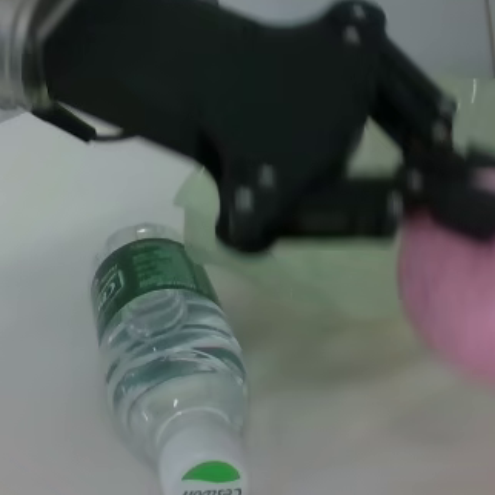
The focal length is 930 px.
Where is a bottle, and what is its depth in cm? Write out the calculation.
Position in the image: (171, 352)
Endpoints: (106, 383), (242, 362)
Span in the image = sqrt((242 - 106)**2 + (383 - 362)**2) = 138 px
Actual span ~ 5.7 cm
Depth = focal length * actual span / span in the image = 930 * 5.7 / 138 = 38.4 cm
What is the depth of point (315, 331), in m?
0.455
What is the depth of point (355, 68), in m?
0.270
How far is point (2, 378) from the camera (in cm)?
48.9
